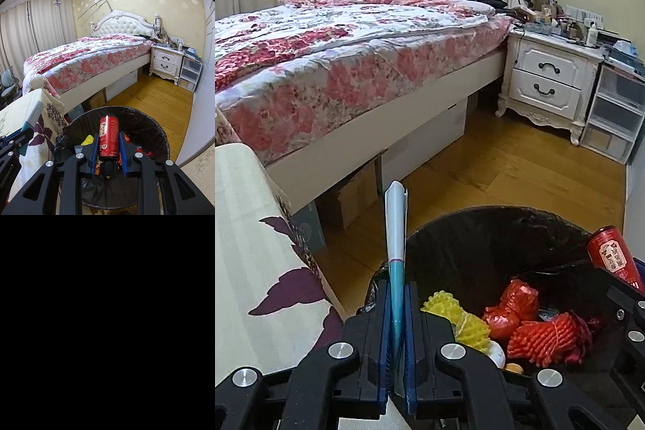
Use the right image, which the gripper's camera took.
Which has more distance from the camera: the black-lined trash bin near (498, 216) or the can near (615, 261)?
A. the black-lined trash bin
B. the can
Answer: A
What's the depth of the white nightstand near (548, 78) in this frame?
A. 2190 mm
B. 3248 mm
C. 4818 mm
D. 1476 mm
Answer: D
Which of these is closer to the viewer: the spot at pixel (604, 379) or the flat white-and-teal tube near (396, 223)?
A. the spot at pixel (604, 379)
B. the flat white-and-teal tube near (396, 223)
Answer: B
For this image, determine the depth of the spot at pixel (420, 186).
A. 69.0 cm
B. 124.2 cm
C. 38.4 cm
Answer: B
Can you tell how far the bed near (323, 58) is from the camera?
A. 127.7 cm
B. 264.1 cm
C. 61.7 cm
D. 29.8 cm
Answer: C
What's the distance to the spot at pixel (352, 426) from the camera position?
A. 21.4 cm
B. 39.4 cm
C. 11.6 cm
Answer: C
